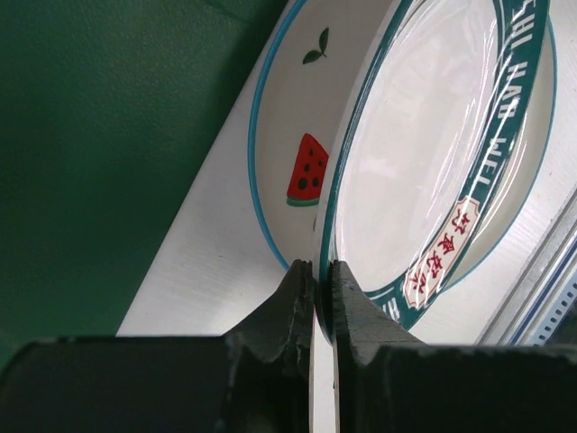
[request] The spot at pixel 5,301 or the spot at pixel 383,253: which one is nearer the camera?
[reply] the spot at pixel 5,301
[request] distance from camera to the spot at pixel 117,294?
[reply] 7.6 inches
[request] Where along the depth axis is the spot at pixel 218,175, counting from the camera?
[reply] 7.5 inches
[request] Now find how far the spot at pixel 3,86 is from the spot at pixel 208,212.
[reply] 3.5 inches
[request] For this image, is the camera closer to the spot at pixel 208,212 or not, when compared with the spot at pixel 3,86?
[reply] no
